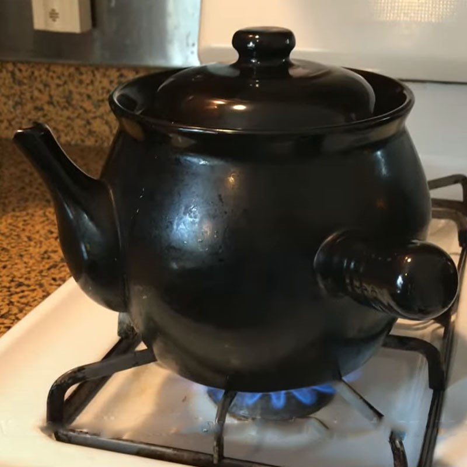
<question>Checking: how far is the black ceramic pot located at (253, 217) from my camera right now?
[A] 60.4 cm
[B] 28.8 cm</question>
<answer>[A]</answer>
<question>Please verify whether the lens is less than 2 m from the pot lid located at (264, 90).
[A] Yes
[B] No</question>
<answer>[A]</answer>
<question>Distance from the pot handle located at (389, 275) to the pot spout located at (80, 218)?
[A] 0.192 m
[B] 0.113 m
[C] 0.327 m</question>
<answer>[A]</answer>
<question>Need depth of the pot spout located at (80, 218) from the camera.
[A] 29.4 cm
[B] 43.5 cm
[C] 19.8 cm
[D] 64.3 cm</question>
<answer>[D]</answer>
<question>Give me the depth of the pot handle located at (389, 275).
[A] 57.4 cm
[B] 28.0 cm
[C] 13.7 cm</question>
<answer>[A]</answer>
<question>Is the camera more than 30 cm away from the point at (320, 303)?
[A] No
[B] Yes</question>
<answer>[B]</answer>
